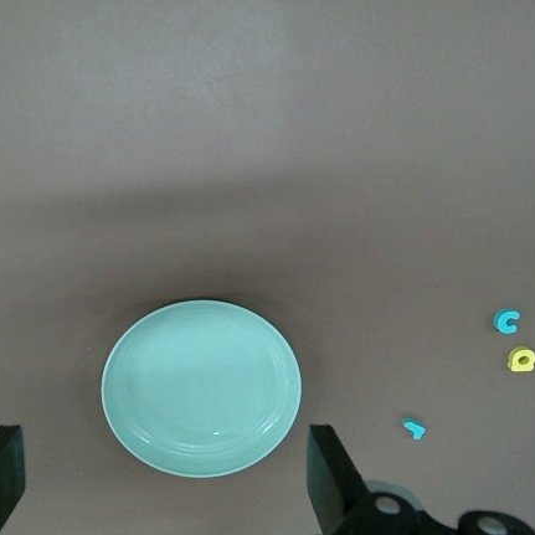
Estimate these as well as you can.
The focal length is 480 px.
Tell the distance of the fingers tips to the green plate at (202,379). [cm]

About 33.6 cm.

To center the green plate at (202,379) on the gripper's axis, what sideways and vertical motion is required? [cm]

1.5 cm to the right, 9.5 cm down.

